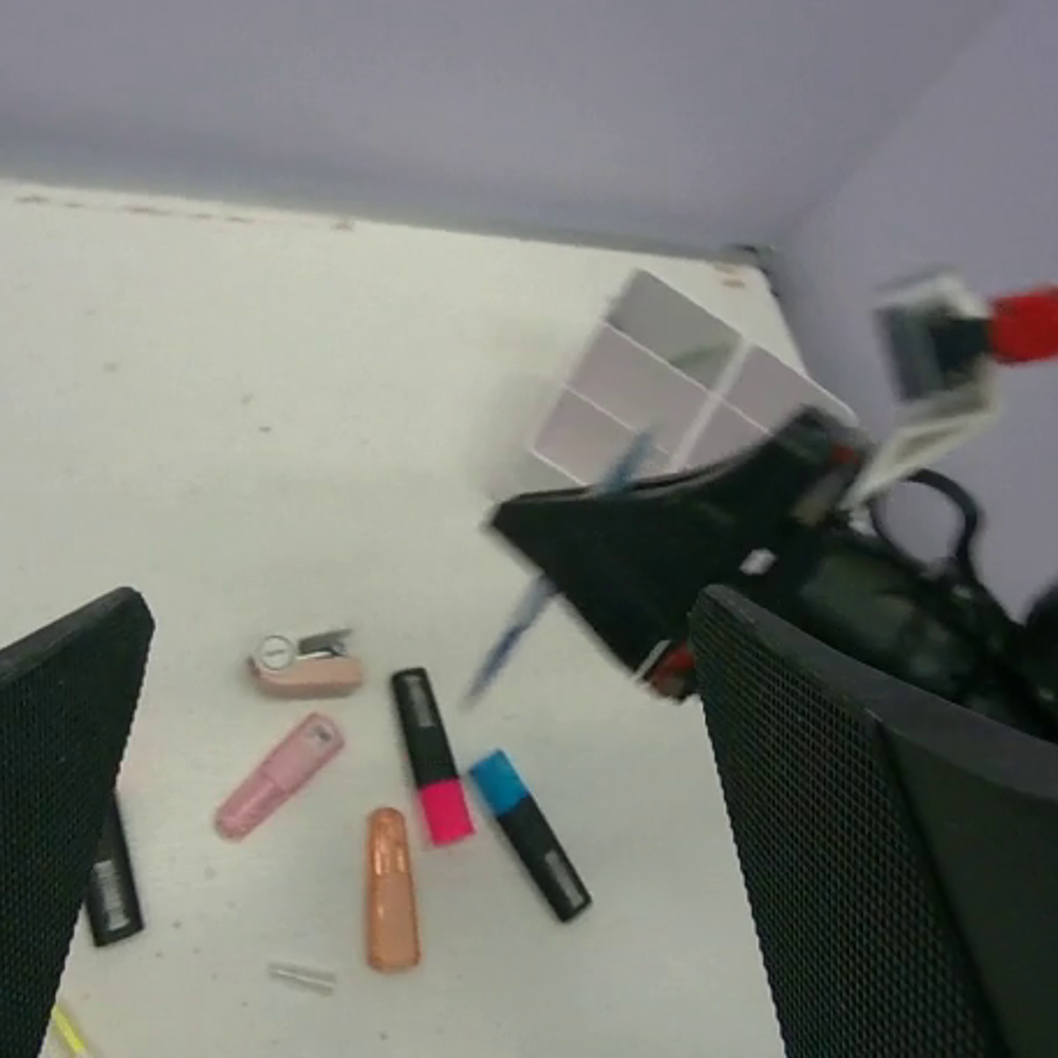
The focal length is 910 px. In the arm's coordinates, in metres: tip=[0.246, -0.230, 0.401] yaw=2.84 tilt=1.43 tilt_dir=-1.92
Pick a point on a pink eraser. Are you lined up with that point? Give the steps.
Pink eraser: pixel (277, 776)
Spot straight below the gripper: (168, 951)
Error right in the picture ~ 0.043 m
Error up in the picture ~ 0.090 m
Picture right, in the arm's axes = (cos(yaw), sin(yaw)) = (cos(2.84), sin(2.84)) = (-0.955, 0.297)
Picture up, in the arm's axes = (-sin(yaw), cos(yaw)) = (-0.297, -0.955)
Move = error right * picture right + error up * picture up = 0.043 * (-0.955, 0.297) + 0.090 * (-0.297, -0.955) = (-0.068, -0.073) m
Goal = tip + move = (0.246, -0.230) + (-0.068, -0.073) = (0.178, -0.303) m
Length of the move = sqrt((-0.068)**2 + (-0.073)**2) = 0.100 m
Lined up (within 0.02 m)? 0.100 >= 0.02, so no
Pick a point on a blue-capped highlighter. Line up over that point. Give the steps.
Blue-capped highlighter: pixel (527, 831)
Spot straight below the gripper: (168, 951)
Error right in the picture ~ 0.194 m
Error up in the picture ~ 0.072 m
Picture right, in the arm's axes = (cos(yaw), sin(yaw)) = (cos(2.84), sin(2.84)) = (-0.955, 0.297)
Picture up, in the arm's axes = (-sin(yaw), cos(yaw)) = (-0.297, -0.955)
Move = error right * picture right + error up * picture up = 0.194 * (-0.955, 0.297) + 0.072 * (-0.297, -0.955) = (-0.207, -0.011) m
Goal = tip + move = (0.246, -0.230) + (-0.207, -0.011) = (0.039, -0.241) m
Length of the move = sqrt((-0.207)**2 + (-0.011)**2) = 0.207 m
Already lined up (within 0.02 m)? 0.207 >= 0.02, so no
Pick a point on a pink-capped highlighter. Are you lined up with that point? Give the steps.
Pink-capped highlighter: pixel (428, 757)
Spot straight below the gripper: (168, 951)
Error right in the picture ~ 0.130 m
Error up in the picture ~ 0.110 m
Picture right, in the arm's axes = (cos(yaw), sin(yaw)) = (cos(2.84), sin(2.84)) = (-0.955, 0.297)
Picture up, in the arm's axes = (-sin(yaw), cos(yaw)) = (-0.297, -0.955)
Move = error right * picture right + error up * picture up = 0.130 * (-0.955, 0.297) + 0.110 * (-0.297, -0.955) = (-0.157, -0.066) m
Goal = tip + move = (0.246, -0.230) + (-0.157, -0.066) = (0.089, -0.296) m
Length of the move = sqrt((-0.157)**2 + (-0.066)**2) = 0.170 m
Lined up (within 0.02 m)? 0.170 >= 0.02, so no
